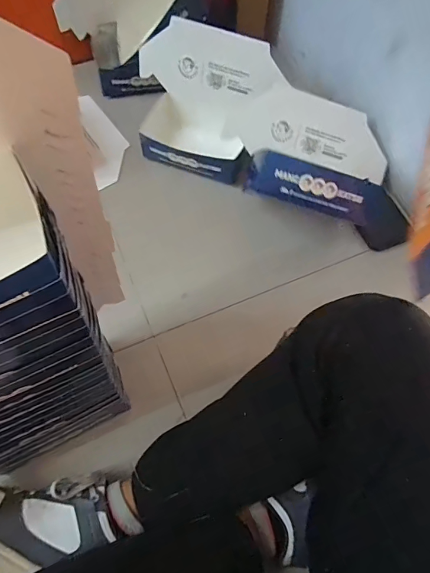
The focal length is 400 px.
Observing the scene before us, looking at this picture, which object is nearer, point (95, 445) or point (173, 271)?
point (95, 445)

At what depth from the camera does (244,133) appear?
688 millimetres

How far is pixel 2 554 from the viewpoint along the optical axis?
0.41 m

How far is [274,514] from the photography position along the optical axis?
44.1 centimetres

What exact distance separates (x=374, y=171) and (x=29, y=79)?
0.59 meters

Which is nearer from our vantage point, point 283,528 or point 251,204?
point 283,528

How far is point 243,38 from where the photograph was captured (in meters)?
0.64

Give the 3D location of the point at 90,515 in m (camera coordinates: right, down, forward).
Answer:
(-0.134, 0.248, 0.435)

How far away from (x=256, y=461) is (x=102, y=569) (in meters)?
0.19

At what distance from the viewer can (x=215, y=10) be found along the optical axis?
85.0cm

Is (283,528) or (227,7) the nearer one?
(283,528)

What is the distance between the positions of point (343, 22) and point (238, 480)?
2.437ft

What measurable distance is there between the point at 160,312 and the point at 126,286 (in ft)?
0.23

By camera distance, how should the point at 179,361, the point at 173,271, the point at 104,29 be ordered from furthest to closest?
the point at 104,29, the point at 173,271, the point at 179,361

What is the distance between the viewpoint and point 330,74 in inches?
30.23

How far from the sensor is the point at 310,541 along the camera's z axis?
0.40 meters

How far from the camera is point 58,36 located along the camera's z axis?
2.670ft

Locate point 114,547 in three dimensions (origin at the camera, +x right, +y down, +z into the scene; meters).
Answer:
(-0.105, 0.274, 0.423)

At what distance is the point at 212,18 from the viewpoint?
0.86 metres

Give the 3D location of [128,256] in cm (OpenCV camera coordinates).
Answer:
(-14.3, -5.0, 66.4)

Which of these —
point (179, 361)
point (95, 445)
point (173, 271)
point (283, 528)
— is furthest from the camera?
point (173, 271)

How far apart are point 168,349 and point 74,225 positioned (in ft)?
0.85

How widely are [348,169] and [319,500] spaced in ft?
1.67
